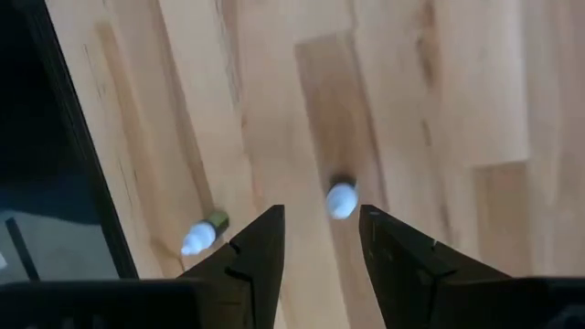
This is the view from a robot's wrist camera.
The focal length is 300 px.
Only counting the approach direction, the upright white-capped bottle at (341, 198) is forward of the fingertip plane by 2.9 in.
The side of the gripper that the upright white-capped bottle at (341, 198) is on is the right.
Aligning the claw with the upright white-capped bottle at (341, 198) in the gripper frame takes 0.6 in right and 1.2 in down.
